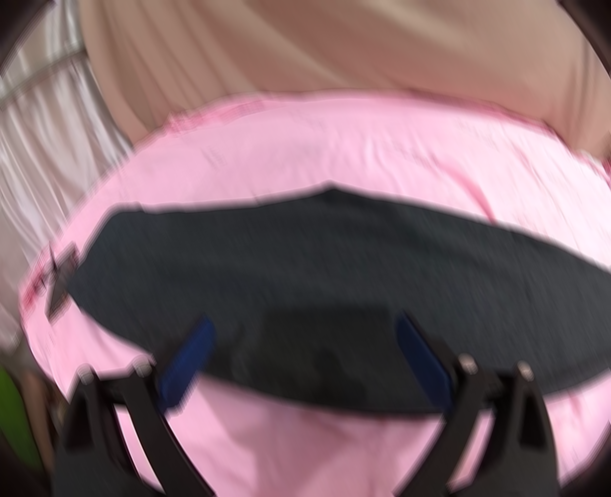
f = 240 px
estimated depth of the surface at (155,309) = 17.5 cm
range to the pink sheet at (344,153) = 31.7 cm
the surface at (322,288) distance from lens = 17.5 cm
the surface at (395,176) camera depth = 26.9 cm
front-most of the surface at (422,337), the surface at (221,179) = The surface at (422,337)
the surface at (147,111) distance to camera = 50.0 cm
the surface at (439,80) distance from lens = 32.8 cm
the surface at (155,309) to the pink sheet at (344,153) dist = 30.5 cm
